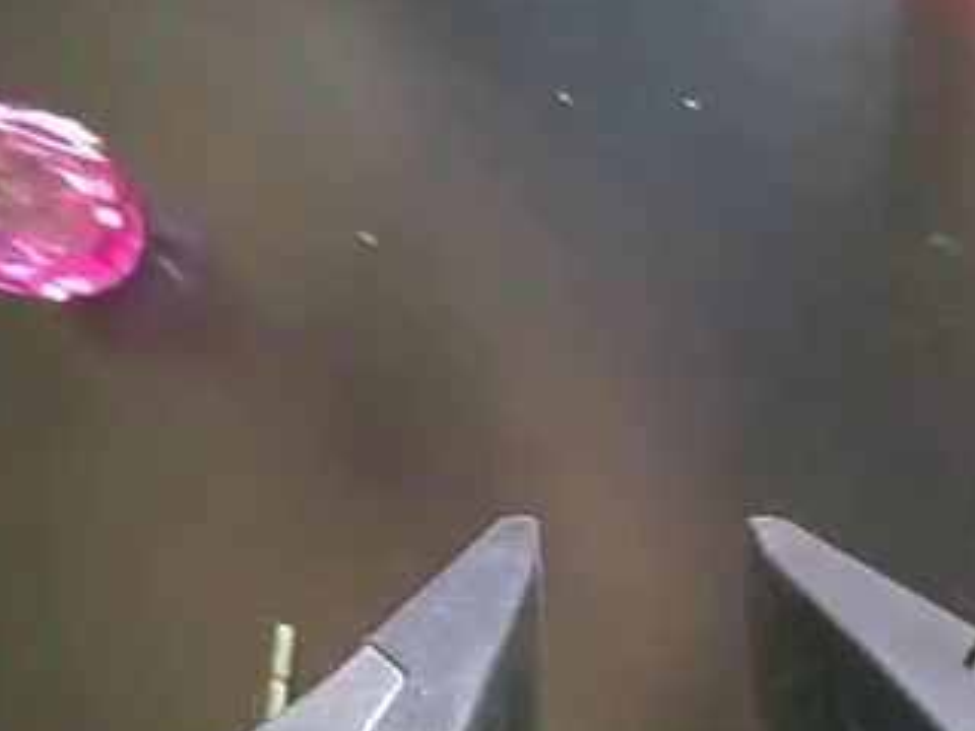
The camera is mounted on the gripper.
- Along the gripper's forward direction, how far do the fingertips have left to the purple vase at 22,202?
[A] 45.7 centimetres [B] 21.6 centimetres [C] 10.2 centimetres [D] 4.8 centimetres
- [B] 21.6 centimetres
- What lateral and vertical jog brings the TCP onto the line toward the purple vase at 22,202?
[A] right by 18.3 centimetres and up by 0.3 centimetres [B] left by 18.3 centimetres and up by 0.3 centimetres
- [B] left by 18.3 centimetres and up by 0.3 centimetres
